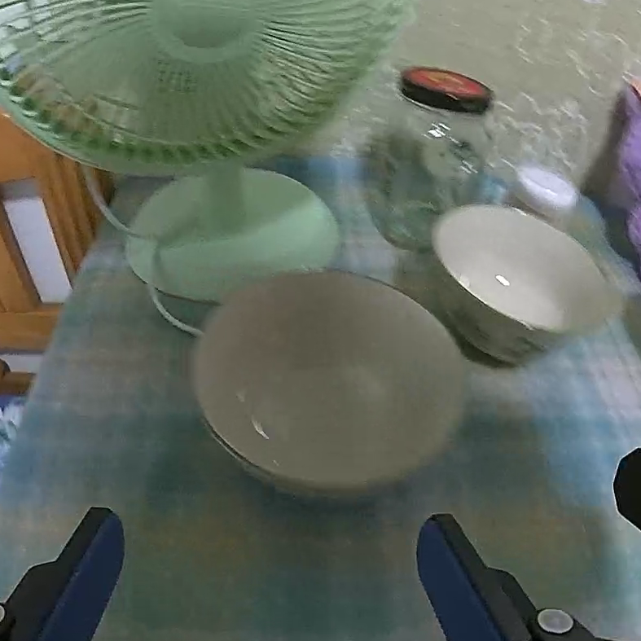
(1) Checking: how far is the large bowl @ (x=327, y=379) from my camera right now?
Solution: 25.7 cm
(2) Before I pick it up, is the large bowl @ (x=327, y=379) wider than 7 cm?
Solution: yes
